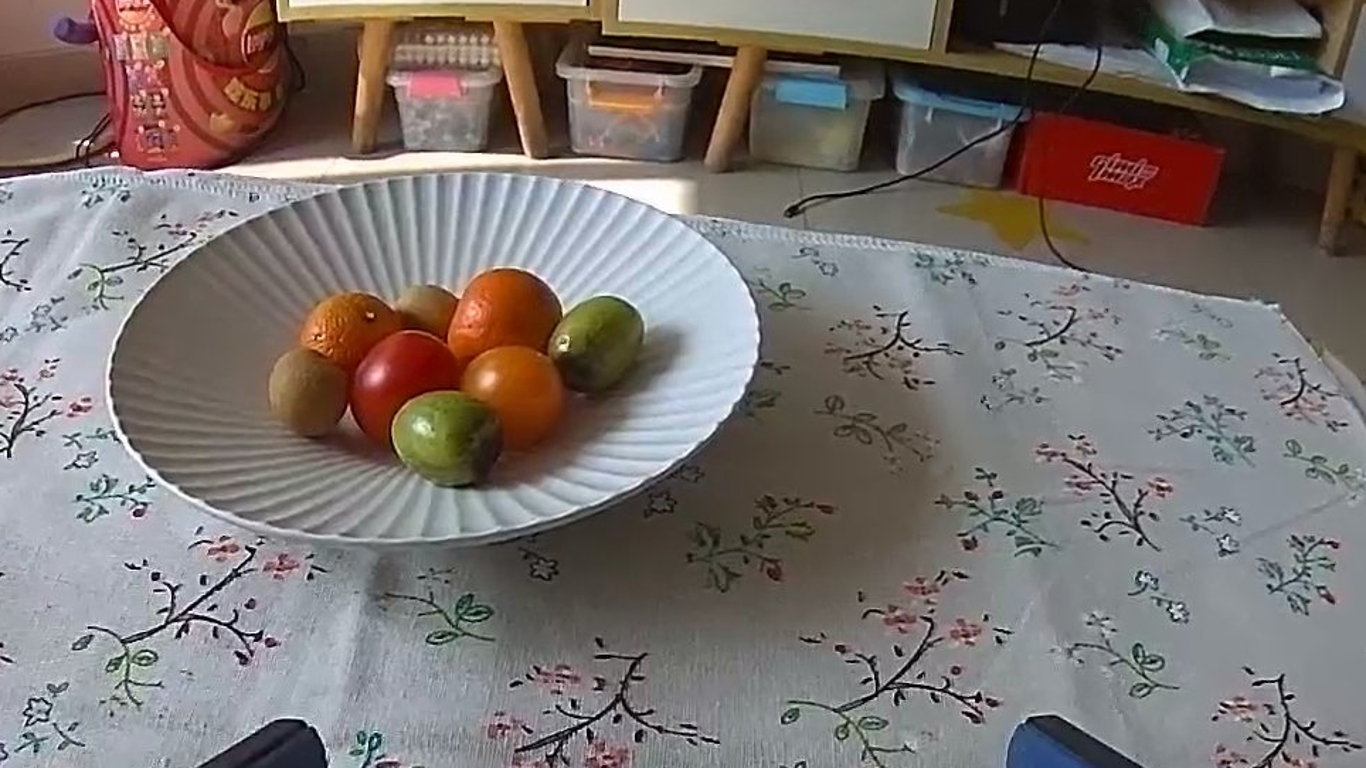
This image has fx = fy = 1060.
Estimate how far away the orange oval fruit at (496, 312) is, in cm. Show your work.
Actual size ≈ 3.5 cm
Endpoints: (451, 320), (558, 302)
Apparent size = √((558 − 451)² + (320 − 302)²) = 109 px
Depth = focal length × actual size / apparent size = 1060 × 3.5 / 109 = 34.0 cm
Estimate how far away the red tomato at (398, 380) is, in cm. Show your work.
Actual size ≈ 3.6 cm
Endpoints: (354, 417), (443, 343)
Apparent size = √((443 − 354)² + (417 − 343)²) = 116 px
Depth = focal length × actual size / apparent size = 1060 × 3.6 / 116 = 32.9 cm
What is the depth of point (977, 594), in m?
0.31
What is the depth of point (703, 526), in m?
0.32
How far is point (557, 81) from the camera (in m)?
1.23
